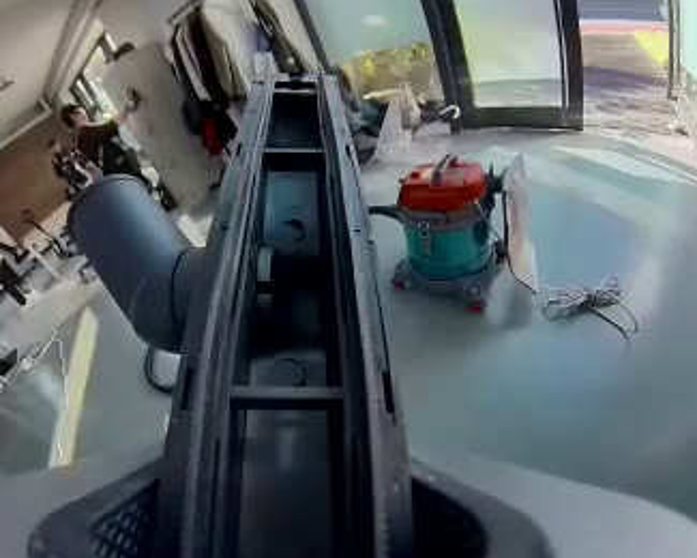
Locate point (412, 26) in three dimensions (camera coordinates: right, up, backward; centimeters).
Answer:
(47.4, 163.3, -183.4)

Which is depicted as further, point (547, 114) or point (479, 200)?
point (547, 114)

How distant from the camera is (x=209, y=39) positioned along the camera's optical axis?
1678 mm

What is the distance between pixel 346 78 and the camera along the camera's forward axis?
239.0 centimetres

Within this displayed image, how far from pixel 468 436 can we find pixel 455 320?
0.398 meters

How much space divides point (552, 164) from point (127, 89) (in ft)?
11.642

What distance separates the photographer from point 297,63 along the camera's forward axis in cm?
182.5

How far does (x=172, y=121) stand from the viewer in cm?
268.8

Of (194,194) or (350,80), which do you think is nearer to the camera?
(350,80)

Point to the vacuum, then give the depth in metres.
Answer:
(447,224), 0.962 metres

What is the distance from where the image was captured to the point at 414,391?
951mm

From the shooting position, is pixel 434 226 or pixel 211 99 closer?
pixel 434 226

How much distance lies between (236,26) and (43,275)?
4609mm

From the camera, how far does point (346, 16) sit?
1.950 meters

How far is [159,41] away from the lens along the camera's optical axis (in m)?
2.365

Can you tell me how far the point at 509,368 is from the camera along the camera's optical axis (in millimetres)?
921

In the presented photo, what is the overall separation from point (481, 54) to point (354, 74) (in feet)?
3.270

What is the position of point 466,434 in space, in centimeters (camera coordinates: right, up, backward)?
(32.4, -40.9, -81.7)
